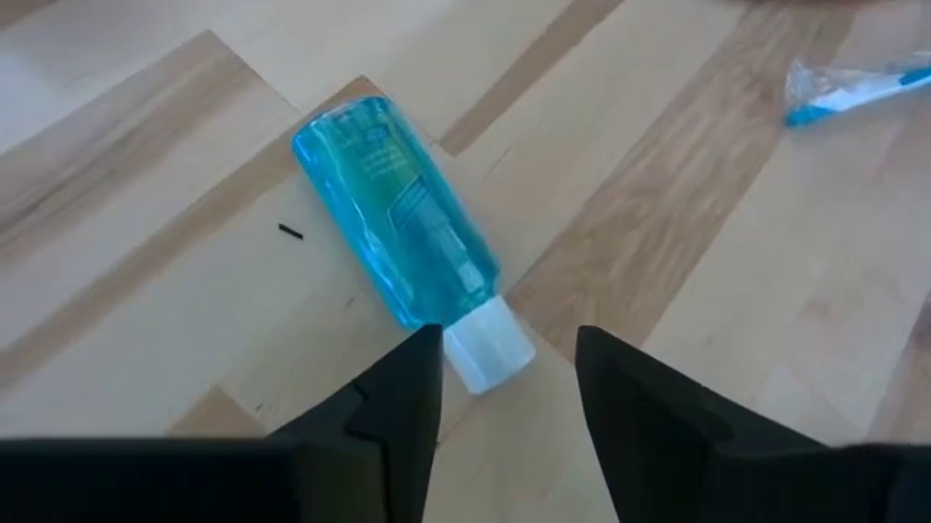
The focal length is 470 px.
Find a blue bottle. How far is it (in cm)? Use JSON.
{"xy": [396, 211], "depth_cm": 12.9}
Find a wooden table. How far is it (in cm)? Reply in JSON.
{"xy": [757, 291], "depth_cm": 17.5}
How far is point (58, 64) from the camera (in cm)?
13.8
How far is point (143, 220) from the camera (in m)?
0.13
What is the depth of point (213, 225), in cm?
13.6
